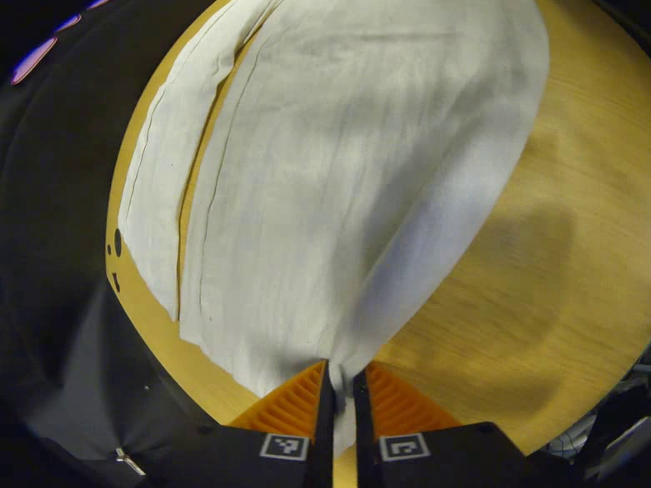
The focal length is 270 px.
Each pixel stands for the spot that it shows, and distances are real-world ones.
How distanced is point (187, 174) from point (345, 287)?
0.190 metres

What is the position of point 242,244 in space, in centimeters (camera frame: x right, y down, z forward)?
(-5.5, 0.0, 17.1)

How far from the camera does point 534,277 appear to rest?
87 mm

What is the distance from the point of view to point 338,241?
0.435ft

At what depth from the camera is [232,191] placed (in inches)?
6.90

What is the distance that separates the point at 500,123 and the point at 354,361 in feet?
0.480

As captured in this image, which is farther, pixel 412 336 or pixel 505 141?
pixel 412 336

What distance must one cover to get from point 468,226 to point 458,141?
42 mm

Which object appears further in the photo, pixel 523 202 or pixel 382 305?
pixel 382 305

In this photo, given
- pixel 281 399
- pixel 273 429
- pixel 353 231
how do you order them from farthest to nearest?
1. pixel 353 231
2. pixel 281 399
3. pixel 273 429

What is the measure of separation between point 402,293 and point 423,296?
10mm

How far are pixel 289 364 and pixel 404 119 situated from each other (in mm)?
173

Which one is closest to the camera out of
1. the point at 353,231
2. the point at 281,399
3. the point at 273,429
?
the point at 273,429

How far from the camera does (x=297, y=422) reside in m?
0.078

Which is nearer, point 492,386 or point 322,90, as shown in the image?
point 492,386

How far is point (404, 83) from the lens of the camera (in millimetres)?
106

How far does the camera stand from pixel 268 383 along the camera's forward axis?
170 millimetres

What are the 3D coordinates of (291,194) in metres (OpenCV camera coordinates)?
(-0.019, -0.031, 0.145)

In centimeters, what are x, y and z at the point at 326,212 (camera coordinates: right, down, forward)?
(0.0, -1.8, 13.5)

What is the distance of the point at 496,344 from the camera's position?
0.097 m

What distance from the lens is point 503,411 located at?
0.295 feet

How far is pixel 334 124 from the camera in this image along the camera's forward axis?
0.422 feet

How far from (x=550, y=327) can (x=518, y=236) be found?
0.051 meters
